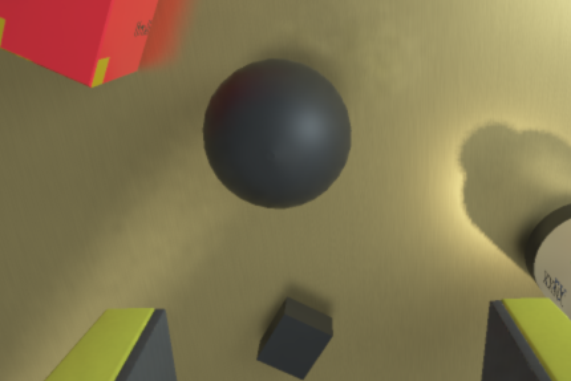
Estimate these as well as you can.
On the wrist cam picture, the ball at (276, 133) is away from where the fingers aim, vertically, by 0.5 inches up.
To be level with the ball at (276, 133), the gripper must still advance 4.9 inches.
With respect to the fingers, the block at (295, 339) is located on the left.
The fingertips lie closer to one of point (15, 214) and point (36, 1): point (36, 1).
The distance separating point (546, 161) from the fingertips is 8.8 inches.
